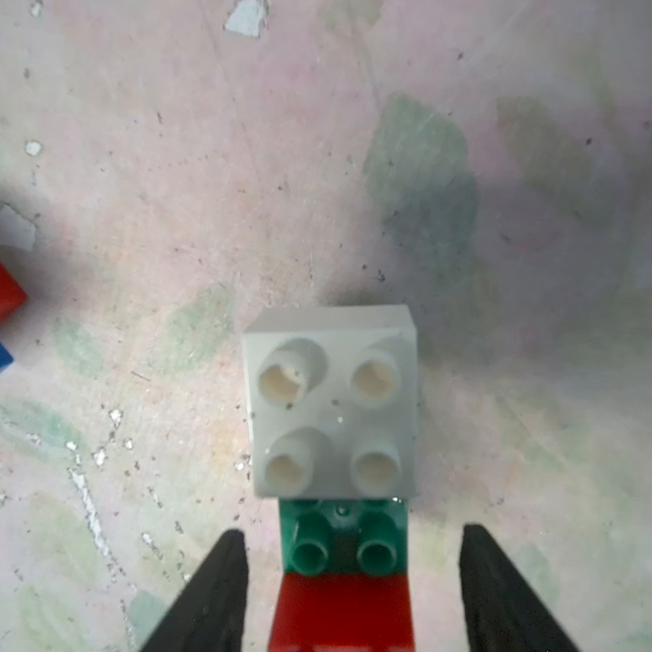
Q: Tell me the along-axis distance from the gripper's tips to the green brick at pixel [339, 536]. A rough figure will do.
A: 9 millimeters
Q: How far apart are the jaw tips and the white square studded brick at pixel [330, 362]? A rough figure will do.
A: 42 millimeters
